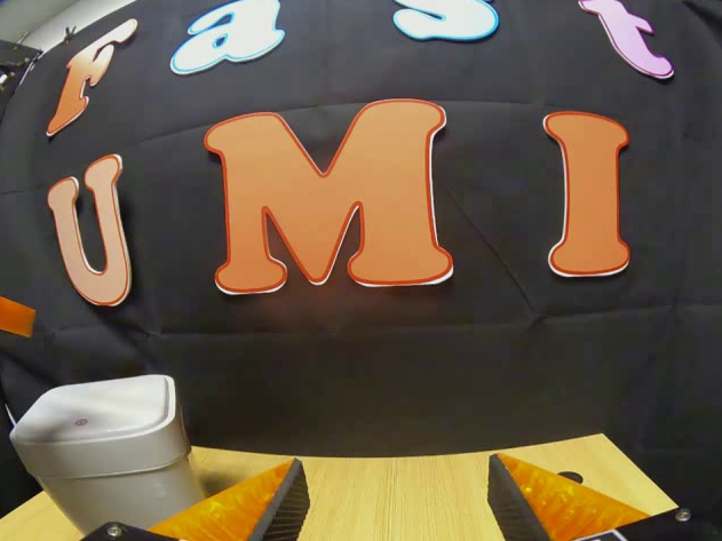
<question>Where along the depth axis is the surface at column 152, row 66, counting from the camera?
[A] 78.8cm
[B] 50.0cm
[C] 31.7cm</question>
<answer>B</answer>
<question>Which one's nearer, the surface at column 207, row 538 or the surface at column 103, row 104?
[A] the surface at column 207, row 538
[B] the surface at column 103, row 104</question>
<answer>A</answer>
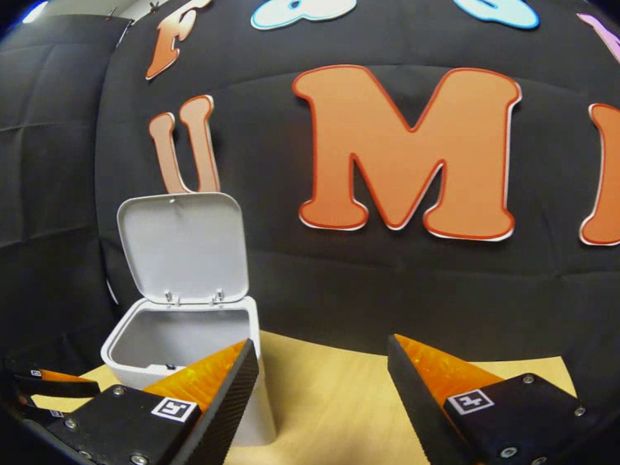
<question>Where along the depth axis is the lid at column 184, row 249, counting from the camera?
[A] 44.2cm
[B] 112.4cm
[C] 70.5cm
[D] 27.7cm</question>
<answer>A</answer>
<question>Which one's nearer, the surface at column 209, row 227 or the surface at column 301, row 122?
[A] the surface at column 209, row 227
[B] the surface at column 301, row 122</question>
<answer>A</answer>
